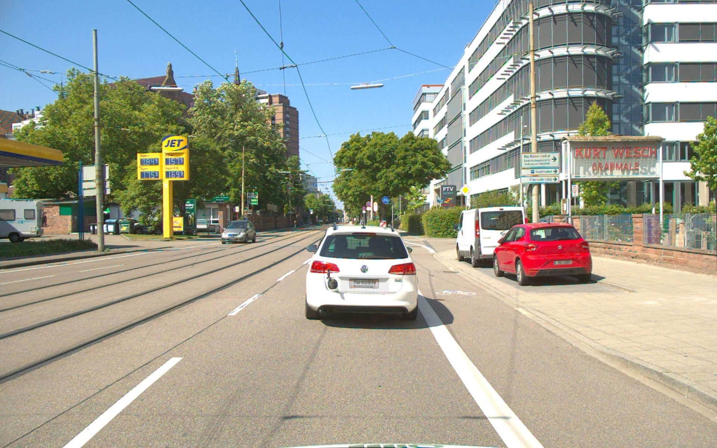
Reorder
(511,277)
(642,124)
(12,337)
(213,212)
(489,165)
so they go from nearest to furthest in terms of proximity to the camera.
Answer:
(12,337) → (511,277) → (642,124) → (489,165) → (213,212)

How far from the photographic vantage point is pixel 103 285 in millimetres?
14471

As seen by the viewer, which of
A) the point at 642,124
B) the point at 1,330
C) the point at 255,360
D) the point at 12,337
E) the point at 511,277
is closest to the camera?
the point at 255,360

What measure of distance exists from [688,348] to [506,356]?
2.05m

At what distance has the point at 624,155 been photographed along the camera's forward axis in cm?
2648

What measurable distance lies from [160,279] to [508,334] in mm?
10374

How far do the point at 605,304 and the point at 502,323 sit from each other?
2.48m

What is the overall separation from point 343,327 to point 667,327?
14.5 ft

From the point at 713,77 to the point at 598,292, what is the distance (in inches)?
1862

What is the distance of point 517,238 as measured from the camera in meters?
15.4

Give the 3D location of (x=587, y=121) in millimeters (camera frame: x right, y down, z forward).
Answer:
(16240, -6865, 43961)

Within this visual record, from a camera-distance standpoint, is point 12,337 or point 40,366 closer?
point 40,366

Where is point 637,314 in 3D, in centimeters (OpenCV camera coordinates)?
(420, 138, 930)

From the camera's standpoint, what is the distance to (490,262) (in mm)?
18085

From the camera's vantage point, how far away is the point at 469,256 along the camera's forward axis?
21440 mm

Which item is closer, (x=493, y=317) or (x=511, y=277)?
(x=493, y=317)

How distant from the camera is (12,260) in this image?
25.6 m

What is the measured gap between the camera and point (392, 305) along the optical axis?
320 inches

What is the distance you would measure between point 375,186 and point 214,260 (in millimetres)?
29743

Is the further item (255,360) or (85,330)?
(85,330)

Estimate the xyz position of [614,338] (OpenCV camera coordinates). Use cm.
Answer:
(317, 144, 767)

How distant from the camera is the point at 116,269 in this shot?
783 inches

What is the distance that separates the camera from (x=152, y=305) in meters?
10.8
